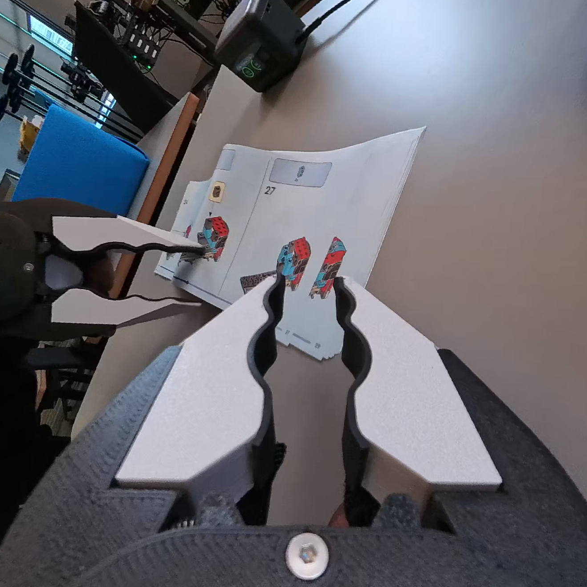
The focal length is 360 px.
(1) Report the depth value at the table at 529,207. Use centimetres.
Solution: Its depth is about 13.0 centimetres.
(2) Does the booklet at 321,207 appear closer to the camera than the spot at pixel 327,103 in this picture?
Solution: Yes.
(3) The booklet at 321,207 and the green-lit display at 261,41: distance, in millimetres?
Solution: Looks like 208 millimetres.
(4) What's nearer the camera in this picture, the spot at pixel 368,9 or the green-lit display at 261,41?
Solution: the spot at pixel 368,9
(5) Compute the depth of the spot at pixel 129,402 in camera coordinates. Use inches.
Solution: Somewhere near 3.1 inches.
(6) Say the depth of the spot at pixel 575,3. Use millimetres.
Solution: Estimated at 146 millimetres.
